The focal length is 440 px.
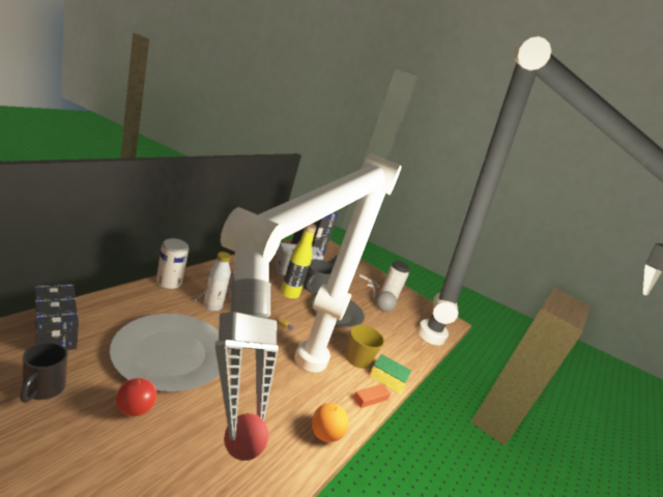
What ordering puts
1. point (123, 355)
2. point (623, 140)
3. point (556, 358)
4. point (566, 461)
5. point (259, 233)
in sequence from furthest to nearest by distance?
point (566, 461) > point (556, 358) > point (623, 140) > point (123, 355) > point (259, 233)

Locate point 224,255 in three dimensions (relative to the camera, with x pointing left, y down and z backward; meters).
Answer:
(0.269, 0.017, -1.094)

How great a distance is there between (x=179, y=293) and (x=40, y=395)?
0.430 meters

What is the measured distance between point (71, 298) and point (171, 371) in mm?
258

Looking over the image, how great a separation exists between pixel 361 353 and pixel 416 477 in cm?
113.4

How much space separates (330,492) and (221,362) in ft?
4.702

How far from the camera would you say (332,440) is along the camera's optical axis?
0.854 meters

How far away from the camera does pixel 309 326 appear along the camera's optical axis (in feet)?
3.949

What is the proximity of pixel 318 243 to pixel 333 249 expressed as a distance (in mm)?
222

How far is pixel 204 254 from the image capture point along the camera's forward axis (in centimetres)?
160.1

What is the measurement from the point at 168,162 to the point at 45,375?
709mm

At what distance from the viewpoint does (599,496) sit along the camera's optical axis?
6.950ft

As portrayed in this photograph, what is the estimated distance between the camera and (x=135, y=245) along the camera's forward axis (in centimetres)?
133.2

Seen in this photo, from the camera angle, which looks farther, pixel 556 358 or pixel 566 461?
pixel 566 461

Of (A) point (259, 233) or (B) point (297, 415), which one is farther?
(B) point (297, 415)

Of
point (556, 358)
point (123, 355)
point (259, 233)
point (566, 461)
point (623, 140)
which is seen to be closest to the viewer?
point (259, 233)

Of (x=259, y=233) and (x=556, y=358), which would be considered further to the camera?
(x=556, y=358)

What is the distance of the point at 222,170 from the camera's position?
4.809 ft

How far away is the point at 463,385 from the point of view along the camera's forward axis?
2569 mm

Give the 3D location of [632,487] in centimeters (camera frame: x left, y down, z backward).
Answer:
(-154.9, 122.9, -224.5)

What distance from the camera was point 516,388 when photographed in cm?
213.1

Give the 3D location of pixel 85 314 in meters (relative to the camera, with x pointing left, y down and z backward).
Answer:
(0.558, 0.149, -0.989)

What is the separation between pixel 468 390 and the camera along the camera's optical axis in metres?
2.540
